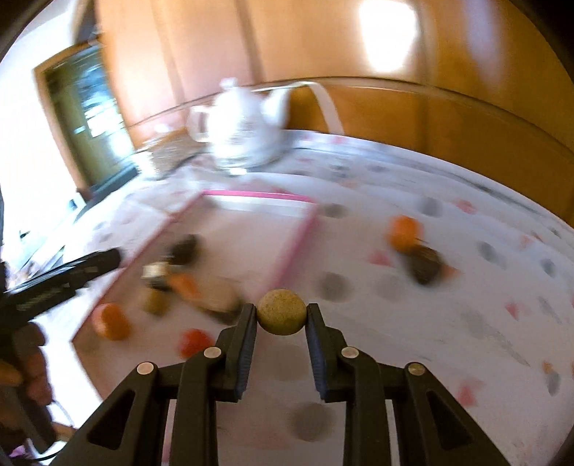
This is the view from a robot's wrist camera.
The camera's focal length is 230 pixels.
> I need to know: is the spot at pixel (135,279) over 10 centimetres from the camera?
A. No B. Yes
B
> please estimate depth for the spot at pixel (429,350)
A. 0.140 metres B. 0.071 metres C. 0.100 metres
A
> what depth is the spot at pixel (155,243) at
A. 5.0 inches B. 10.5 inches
B
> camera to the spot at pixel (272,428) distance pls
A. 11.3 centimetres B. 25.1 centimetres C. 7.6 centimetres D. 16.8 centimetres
A
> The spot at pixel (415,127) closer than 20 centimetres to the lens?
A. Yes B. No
B
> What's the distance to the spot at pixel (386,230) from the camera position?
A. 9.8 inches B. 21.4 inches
A
